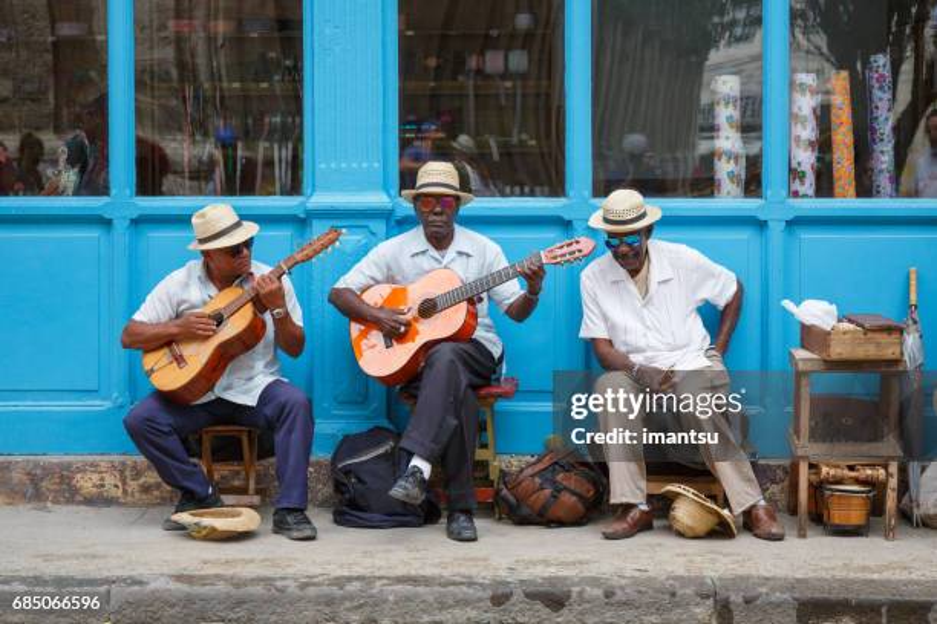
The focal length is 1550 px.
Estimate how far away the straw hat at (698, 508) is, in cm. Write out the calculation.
Endpoints: (661, 491), (734, 537)
Physical span ≈ 34.4 cm
Span in the image = √((734 − 661)² + (537 − 491)²) = 86 px
Distance = focal length × physical span / span in the image = 1550 × 34.4 / 86 = 620.0 cm
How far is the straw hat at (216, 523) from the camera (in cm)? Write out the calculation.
Endpoints: (176, 525), (260, 516)
Physical span ≈ 33.3 cm
Span in the image = √((260 − 176)² + (525 − 516)²) = 84 px
Distance = focal length × physical span / span in the image = 1550 × 33.3 / 84 = 614.5 cm
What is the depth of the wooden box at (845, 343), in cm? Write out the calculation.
Endpoints: (799, 342), (902, 343)
Physical span ≈ 40.4 cm
Span in the image = √((902 − 799)² + (343 − 342)²) = 103 px
Distance = focal length × physical span / span in the image = 1550 × 40.4 / 103 = 608.0 cm
